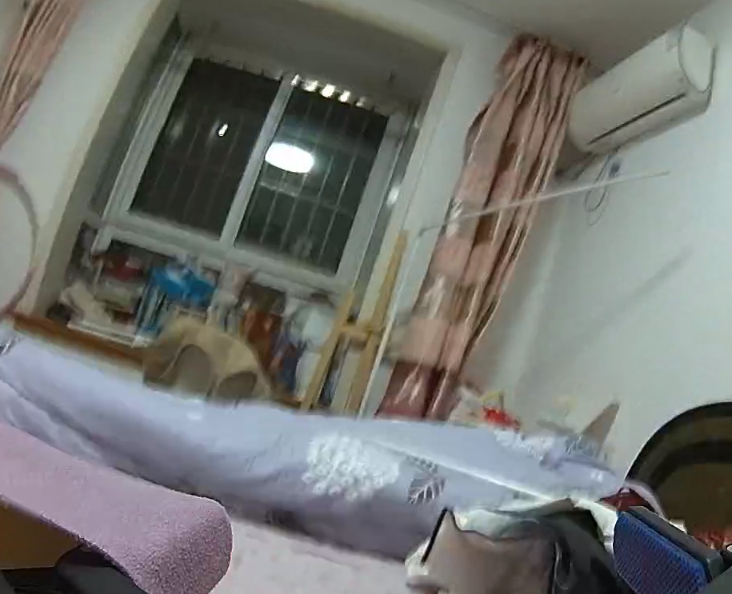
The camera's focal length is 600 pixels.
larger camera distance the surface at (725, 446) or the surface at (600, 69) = The surface at (600, 69).
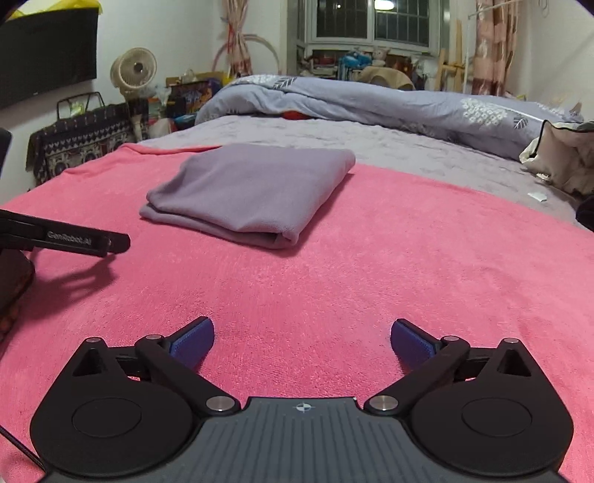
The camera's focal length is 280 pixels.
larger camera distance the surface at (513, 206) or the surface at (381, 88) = The surface at (381, 88).
